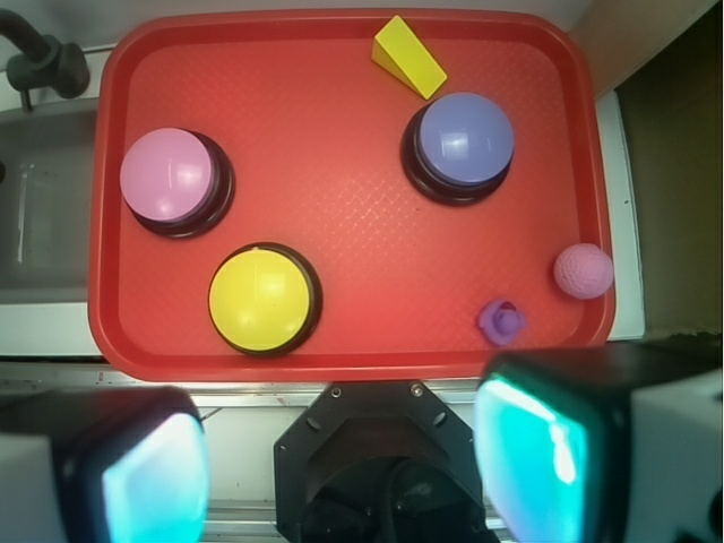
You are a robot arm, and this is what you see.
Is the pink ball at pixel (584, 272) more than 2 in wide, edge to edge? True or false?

false

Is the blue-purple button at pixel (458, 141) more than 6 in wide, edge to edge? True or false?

false

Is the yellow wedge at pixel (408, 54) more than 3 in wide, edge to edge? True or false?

false

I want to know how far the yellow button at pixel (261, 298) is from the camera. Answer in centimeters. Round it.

roughly 26 cm

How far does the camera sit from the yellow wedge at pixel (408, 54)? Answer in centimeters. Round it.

roughly 30 cm

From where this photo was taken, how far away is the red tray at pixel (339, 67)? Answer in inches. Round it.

roughly 12 in

